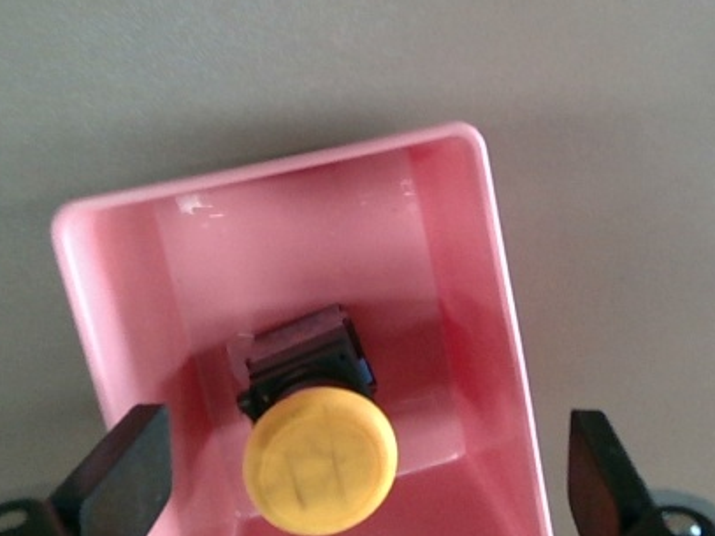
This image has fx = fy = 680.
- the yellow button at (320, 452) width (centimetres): 4
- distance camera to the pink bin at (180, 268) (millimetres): 236
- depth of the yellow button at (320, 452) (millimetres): 172
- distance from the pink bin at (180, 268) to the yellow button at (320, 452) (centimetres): 9
